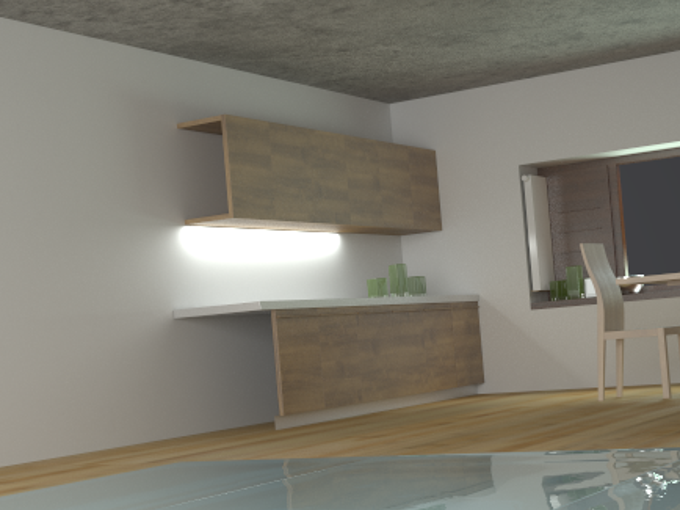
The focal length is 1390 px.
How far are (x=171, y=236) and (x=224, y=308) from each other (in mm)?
631

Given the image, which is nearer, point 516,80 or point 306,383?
point 306,383

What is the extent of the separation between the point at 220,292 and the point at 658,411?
3.06 metres

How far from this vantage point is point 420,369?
33.7 feet

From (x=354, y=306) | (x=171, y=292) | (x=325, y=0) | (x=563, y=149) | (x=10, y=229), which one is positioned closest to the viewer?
(x=10, y=229)

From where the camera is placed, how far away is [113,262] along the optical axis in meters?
8.26

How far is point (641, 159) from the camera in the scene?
36.3ft

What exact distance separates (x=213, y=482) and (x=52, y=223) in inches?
111

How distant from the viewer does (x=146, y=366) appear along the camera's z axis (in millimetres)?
8429

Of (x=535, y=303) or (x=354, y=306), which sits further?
(x=535, y=303)

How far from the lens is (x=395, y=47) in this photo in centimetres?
946

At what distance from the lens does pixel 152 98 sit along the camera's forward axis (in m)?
8.79

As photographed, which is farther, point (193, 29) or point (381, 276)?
point (381, 276)

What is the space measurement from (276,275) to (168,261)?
4.23ft

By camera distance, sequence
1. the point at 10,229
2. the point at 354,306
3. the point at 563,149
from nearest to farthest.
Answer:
the point at 10,229
the point at 354,306
the point at 563,149

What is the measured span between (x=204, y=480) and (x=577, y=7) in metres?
4.50

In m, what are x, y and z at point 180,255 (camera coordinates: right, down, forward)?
(-1.02, 0.00, 8.87)

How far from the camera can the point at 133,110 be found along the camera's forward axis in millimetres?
8594

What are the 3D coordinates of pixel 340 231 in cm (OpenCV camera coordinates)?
(0, -18, 1062)

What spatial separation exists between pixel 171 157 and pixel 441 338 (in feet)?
9.27

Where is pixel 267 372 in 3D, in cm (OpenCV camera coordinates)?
(-51, 82, 962)

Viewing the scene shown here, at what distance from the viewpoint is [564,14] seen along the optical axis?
29.4 feet

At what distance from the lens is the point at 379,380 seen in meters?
9.70
